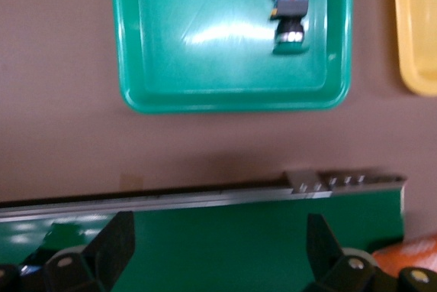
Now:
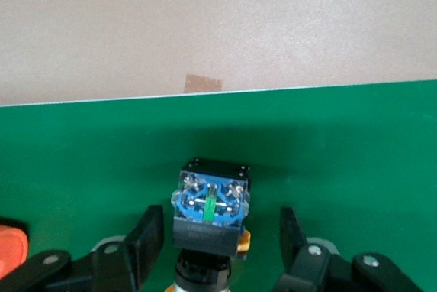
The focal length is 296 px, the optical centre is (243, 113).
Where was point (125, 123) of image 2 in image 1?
[79, 228]
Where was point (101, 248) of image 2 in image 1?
on the gripper
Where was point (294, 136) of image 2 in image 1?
[170, 232]
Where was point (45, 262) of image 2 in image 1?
on the gripper
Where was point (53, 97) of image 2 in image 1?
[32, 190]
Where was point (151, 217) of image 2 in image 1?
on the gripper
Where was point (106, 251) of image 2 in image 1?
on the gripper
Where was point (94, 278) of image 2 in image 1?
on the gripper
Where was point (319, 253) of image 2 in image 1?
on the gripper
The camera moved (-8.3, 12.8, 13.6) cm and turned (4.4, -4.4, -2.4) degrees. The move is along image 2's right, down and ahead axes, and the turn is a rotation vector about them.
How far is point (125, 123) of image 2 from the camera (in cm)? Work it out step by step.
Match in image 1: (79, 228)
Lens distortion: small
Corrected for the turn = (79, 228) rotated by (-4.4, 4.4, 2.4) degrees = (98, 243)
Disparity in y = 243 - 123 = 120 px
Pixels from centre = 243 - 113 = 130 px
Depth = (focal length * move down - pixels from centre * move ahead) / disparity = (296 * 12.8 - 130 * 13.6) / 120 = (3788.8 - 1768) / 120 = 2020.8 / 120 = 16.8 cm
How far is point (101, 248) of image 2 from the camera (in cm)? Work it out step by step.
Match in image 1: it moves with the camera, so can't triangulate
Estimated depth ≈ 11.2 cm
